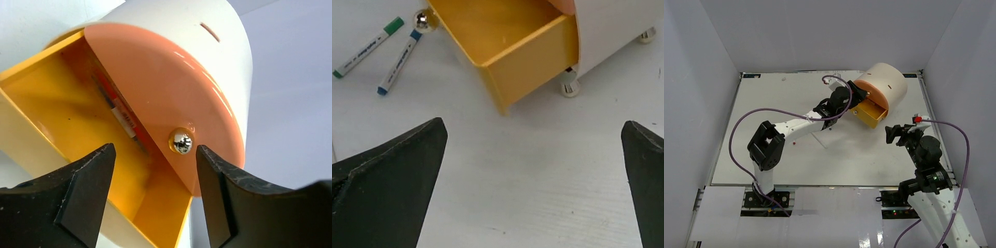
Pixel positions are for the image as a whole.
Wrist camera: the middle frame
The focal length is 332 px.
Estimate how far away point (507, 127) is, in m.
0.399
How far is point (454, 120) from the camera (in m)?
0.411
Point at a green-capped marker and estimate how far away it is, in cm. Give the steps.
Location: (367, 46)
Edge pixels: (335, 76), (401, 19)
Apparent span = sqrt((401 - 335)**2 + (76 - 19)**2) = 87 px
Physical span ~ 12.1 cm
Depth = focal length * physical span / apparent span = 332 * 12.1 / 87 = 46.2 cm
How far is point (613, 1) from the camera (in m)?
0.258
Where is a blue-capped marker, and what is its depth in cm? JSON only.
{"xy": [397, 64], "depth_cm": 45.2}
